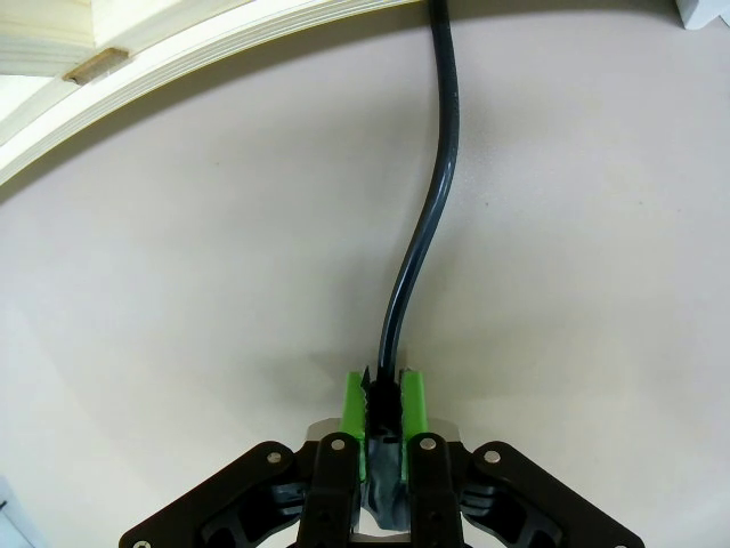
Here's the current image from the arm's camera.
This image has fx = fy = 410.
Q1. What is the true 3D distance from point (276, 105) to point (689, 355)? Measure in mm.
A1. 204

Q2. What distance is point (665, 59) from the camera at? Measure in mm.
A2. 113

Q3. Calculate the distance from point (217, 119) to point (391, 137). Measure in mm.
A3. 69

